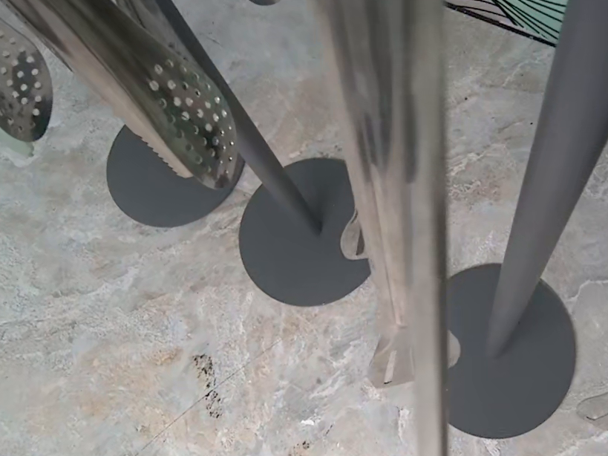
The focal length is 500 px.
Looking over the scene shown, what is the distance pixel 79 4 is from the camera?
0.655 feet

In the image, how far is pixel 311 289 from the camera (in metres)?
0.469

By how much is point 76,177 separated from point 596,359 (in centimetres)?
52.8

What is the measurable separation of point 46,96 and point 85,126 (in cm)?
33.4

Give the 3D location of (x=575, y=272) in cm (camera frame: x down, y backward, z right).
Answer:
(3.7, -40.9, 24.6)

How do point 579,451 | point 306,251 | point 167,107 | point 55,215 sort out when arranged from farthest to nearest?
point 55,215
point 306,251
point 579,451
point 167,107

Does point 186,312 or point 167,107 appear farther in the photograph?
point 186,312

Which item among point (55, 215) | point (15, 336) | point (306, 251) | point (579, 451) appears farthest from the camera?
point (55, 215)

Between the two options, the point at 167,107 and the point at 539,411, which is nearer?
the point at 167,107

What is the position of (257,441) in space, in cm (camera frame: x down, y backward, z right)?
(16.9, -43.1, -3.5)

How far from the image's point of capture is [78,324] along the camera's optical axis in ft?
1.695

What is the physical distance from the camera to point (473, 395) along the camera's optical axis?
1.300 feet

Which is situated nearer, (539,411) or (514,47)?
(539,411)

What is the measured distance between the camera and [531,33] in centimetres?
51.2

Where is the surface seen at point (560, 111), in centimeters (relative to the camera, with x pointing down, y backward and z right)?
(-2.8, -12.0, 6.6)

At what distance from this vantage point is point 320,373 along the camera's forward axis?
1.437 ft

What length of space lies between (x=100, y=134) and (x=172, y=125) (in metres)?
0.397

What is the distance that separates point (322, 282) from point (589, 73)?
377 millimetres

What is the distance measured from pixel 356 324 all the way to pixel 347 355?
2.7 centimetres

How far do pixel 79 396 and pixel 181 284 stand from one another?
0.122 metres

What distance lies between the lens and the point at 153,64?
8.53 inches

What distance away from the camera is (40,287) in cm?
54.1

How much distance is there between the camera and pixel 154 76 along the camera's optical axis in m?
0.218
